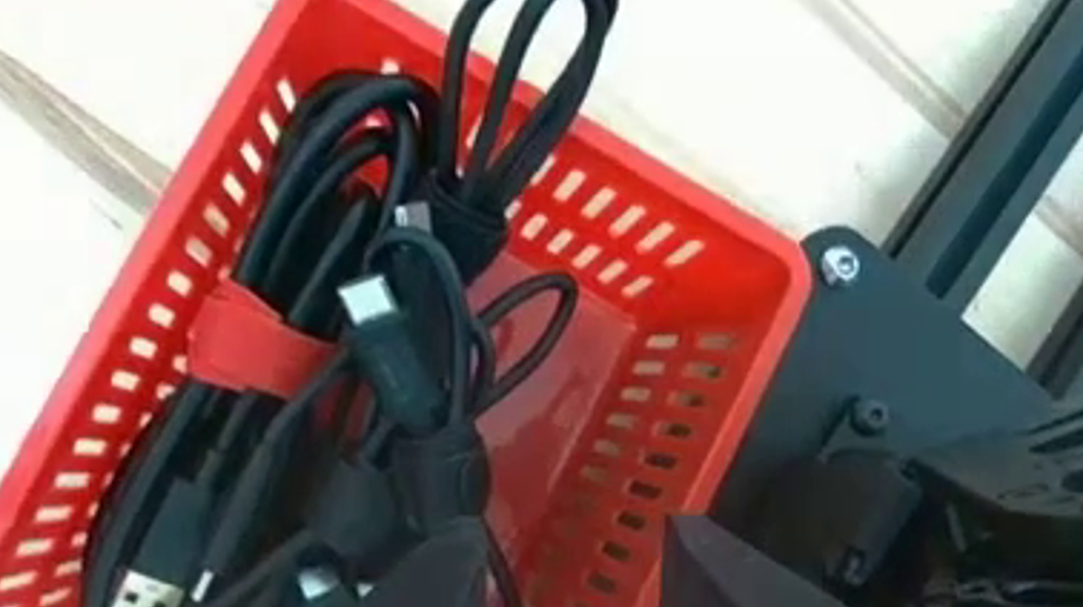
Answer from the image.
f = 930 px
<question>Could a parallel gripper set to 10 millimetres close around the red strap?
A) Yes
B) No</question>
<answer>B</answer>
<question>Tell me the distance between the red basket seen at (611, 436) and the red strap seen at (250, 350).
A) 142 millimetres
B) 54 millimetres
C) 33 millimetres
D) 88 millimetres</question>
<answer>D</answer>
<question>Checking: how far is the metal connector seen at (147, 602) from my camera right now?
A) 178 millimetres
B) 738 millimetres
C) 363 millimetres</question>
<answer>A</answer>
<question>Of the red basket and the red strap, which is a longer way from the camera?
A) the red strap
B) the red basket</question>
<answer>B</answer>
